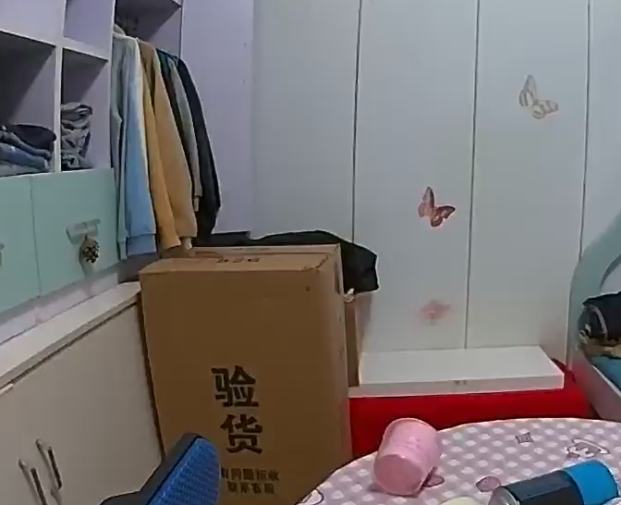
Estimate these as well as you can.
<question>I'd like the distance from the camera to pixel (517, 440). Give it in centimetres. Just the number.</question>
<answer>64.8</answer>
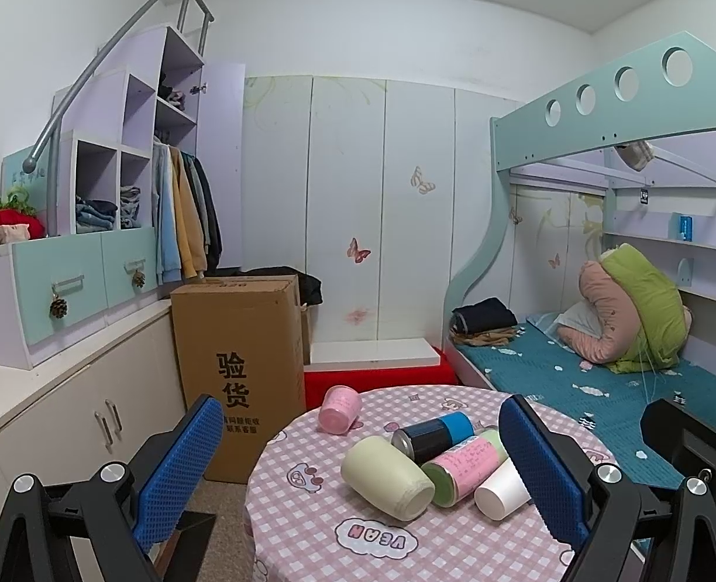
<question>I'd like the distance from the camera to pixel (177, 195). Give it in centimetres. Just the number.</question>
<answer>127.2</answer>
